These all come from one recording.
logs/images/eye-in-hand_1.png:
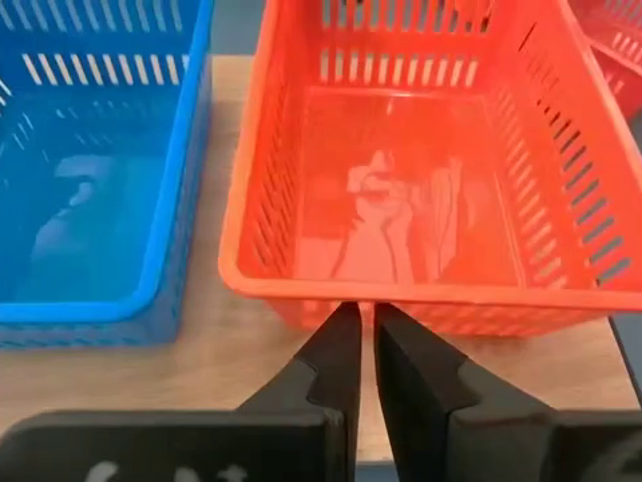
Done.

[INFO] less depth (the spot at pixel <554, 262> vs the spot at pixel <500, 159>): spot at pixel <554, 262>
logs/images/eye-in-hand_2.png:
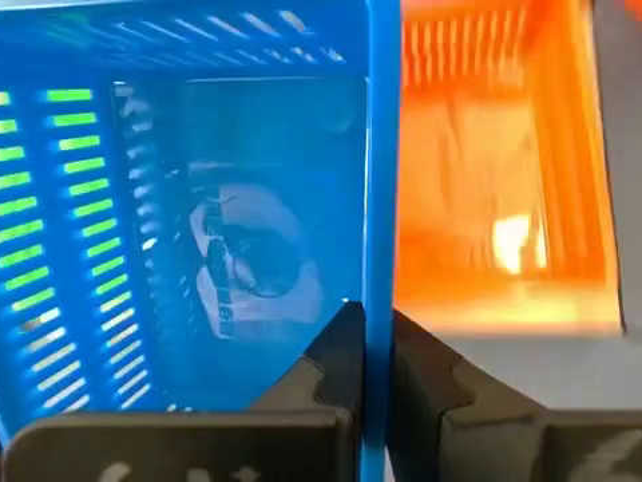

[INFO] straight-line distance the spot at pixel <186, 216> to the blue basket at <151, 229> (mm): 18
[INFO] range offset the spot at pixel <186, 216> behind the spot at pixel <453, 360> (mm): 111
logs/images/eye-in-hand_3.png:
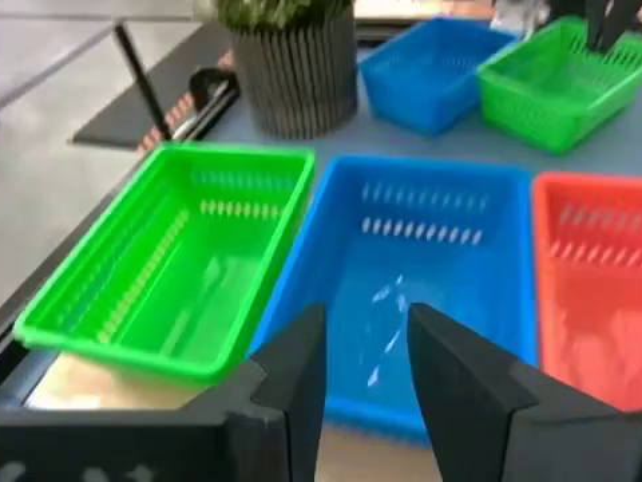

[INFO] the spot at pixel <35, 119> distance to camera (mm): 2314
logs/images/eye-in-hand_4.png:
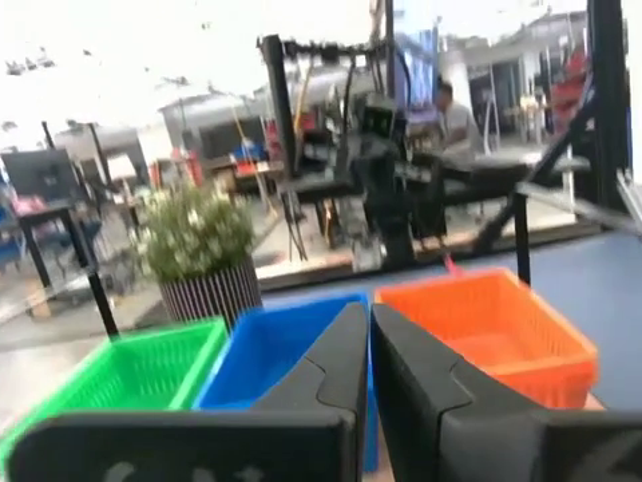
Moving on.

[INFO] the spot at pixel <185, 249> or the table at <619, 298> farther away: spot at pixel <185, 249>
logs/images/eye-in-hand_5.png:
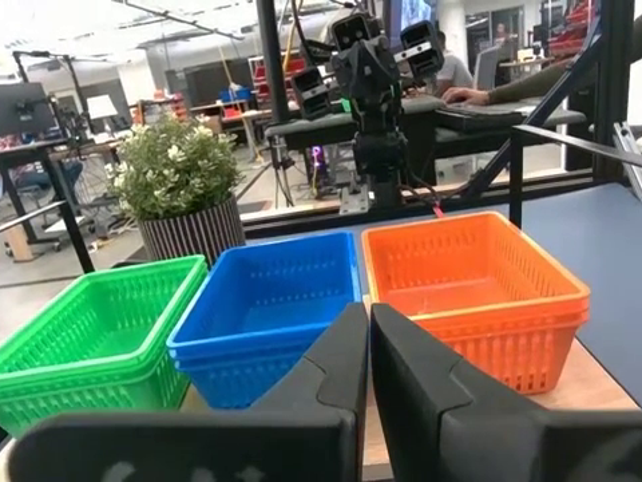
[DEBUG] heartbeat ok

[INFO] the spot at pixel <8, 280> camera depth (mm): 2594
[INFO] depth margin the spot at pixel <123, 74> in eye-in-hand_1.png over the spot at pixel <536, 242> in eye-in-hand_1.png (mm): 48
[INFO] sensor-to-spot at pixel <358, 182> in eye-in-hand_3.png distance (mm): 269
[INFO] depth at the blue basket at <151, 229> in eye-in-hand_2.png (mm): 187
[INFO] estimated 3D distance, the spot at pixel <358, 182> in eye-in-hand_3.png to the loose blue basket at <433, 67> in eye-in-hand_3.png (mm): 333
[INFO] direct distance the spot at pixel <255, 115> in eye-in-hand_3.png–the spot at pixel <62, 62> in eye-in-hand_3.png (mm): 2819
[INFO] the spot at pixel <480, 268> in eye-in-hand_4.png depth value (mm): 562
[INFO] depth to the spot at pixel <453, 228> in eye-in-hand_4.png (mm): 699
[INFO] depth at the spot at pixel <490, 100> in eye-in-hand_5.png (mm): 1017
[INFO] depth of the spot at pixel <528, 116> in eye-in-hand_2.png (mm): 260
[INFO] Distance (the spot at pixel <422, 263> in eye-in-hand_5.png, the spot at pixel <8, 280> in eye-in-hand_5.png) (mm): 2929
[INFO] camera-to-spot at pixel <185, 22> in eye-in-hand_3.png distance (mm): 2914
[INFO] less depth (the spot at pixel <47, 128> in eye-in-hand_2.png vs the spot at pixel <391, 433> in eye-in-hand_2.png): spot at pixel <391, 433> in eye-in-hand_2.png
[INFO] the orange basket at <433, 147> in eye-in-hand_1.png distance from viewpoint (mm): 198
